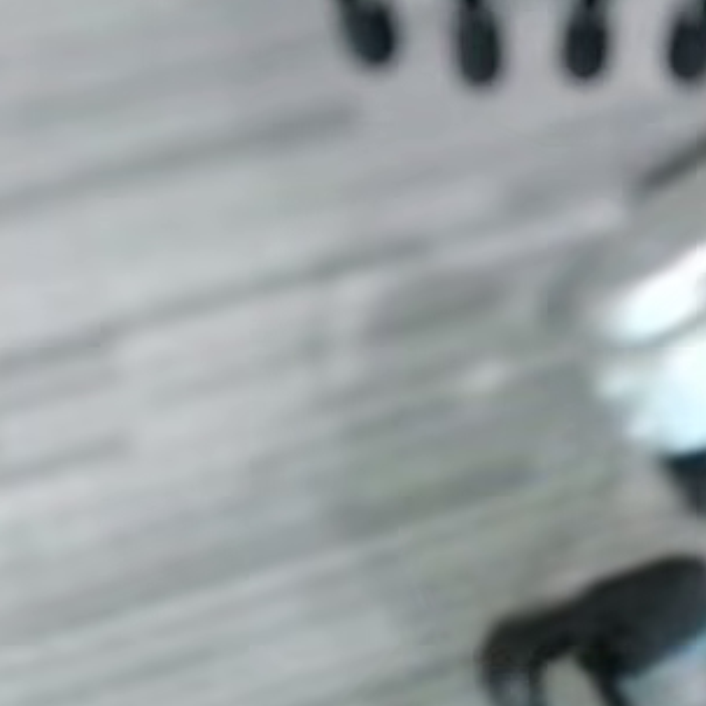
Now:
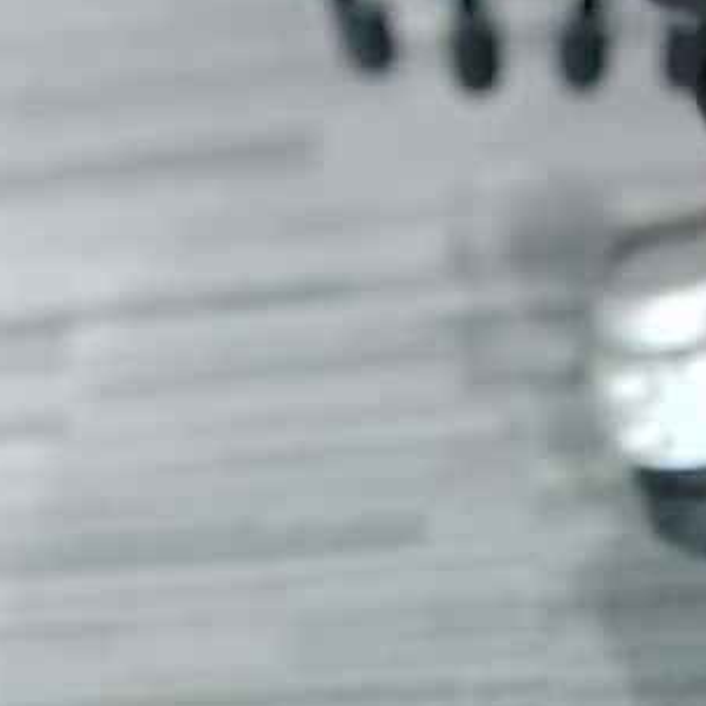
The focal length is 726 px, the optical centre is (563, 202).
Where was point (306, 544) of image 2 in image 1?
[407, 514]
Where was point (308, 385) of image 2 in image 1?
[385, 354]
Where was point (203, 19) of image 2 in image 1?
[217, 8]
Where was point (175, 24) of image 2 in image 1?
[187, 16]
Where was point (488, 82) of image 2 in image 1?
on the gripper
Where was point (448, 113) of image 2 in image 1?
hidden
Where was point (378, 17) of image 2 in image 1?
on the gripper
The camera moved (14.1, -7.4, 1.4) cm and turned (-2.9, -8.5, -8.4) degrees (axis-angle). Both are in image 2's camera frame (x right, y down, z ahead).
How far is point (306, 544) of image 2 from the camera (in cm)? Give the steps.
In image 1: (407, 514)
Lens distortion: small
Without the rotation = (407, 514) rotated by (2.9, 8.5, 8.4) degrees = (479, 447)
Parallax in x = 479 − 306 = 173 px
Pixels from centre = 479 − 563 = -84 px
Depth = (focal length × move right − pixels from centre × move ahead) / parallax = (726 × 14.1 − (-84) × 1.4) / 173 = (10236.6 − (-117.6)) / 173 = 10354.2 / 173 = 59.9 cm
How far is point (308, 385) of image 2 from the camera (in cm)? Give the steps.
In image 1: (385, 354)
Lens distortion: small
Without the rotation = (385, 354) rotated by (2.9, 8.5, 8.4) degrees = (480, 294)
Parallax in x = 480 − 308 = 172 px
Pixels from centre = 480 − 563 = -83 px
Depth = (focal length × move right − pixels from centre × move ahead) / parallax = (726 × 14.1 − (-83) × 1.4) / 172 = (10236.6 − (-116.2)) / 172 = 10352.8 / 172 = 60.2 cm
